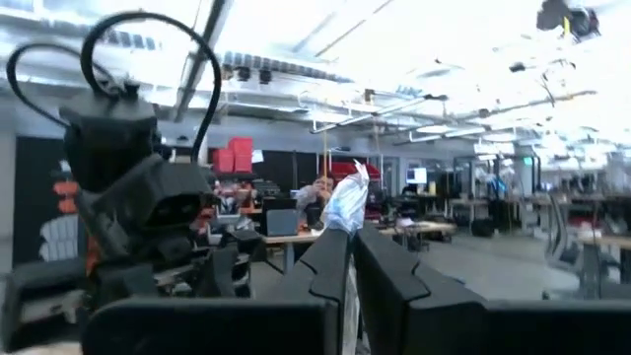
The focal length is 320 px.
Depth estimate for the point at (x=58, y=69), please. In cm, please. Approx. 373cm.
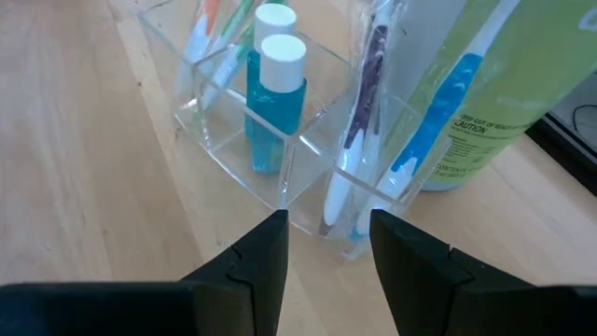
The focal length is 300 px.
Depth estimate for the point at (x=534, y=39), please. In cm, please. Approx. 12cm.
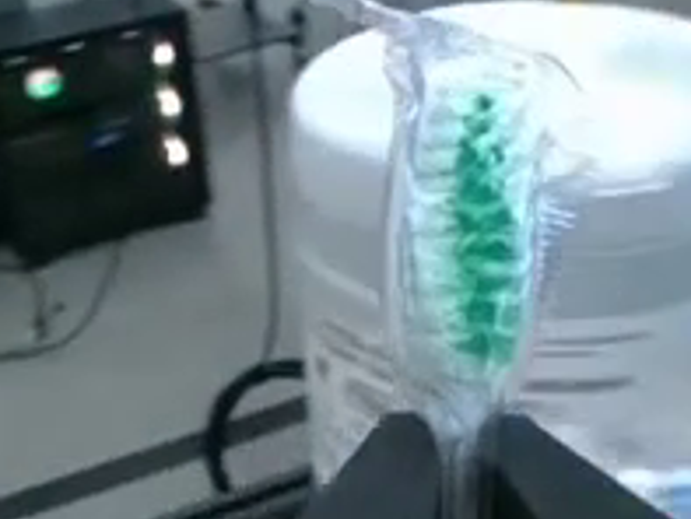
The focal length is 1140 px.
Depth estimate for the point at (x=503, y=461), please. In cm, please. Approx. 9cm.
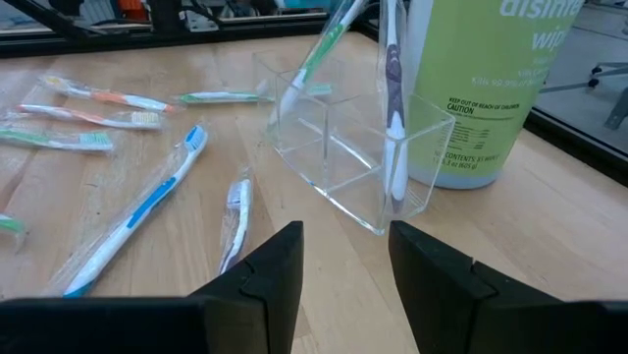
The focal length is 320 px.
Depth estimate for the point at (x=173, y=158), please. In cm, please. Approx. 29cm.
